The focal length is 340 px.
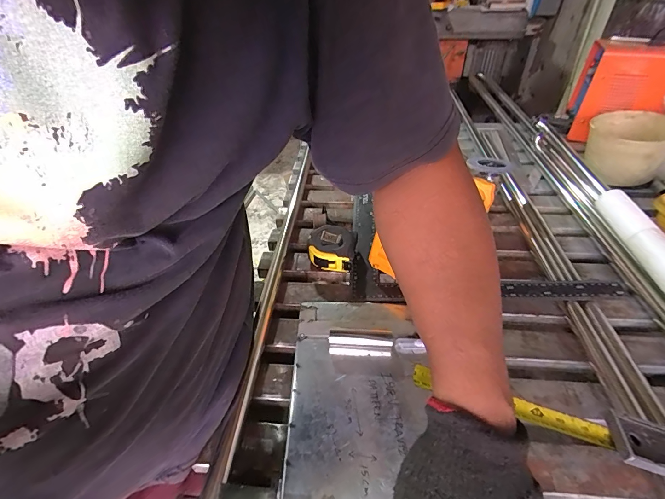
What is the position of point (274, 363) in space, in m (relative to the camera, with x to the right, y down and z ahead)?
(-0.079, 0.155, 0.453)

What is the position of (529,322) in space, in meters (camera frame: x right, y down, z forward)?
(0.295, 0.110, 0.501)

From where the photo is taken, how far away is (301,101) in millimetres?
214

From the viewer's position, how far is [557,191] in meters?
0.74

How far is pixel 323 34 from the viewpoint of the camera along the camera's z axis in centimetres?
19.6

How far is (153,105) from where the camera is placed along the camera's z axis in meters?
0.16

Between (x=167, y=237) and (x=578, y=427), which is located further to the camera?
(x=578, y=427)

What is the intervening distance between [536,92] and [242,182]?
8.702 ft

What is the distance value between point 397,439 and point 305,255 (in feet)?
1.14

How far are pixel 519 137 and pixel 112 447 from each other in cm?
111.1

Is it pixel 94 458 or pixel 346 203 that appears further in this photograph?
pixel 346 203

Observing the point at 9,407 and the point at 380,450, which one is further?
the point at 380,450

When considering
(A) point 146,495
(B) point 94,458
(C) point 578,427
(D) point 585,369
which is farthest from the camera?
(D) point 585,369

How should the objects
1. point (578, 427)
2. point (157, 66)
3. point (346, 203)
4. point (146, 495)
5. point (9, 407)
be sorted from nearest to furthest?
point (157, 66) → point (9, 407) → point (578, 427) → point (146, 495) → point (346, 203)

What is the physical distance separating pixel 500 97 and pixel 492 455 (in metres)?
1.39

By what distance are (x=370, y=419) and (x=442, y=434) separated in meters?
0.19

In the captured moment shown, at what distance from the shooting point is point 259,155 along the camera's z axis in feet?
0.75

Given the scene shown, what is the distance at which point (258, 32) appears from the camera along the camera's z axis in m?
0.18

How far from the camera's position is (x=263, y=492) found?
302 millimetres

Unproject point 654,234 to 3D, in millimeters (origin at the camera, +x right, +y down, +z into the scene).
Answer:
(495, -24, 515)

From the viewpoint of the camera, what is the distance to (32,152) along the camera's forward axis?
0.16 meters

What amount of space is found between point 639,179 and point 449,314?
75.9cm

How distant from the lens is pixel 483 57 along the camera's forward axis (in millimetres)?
1406
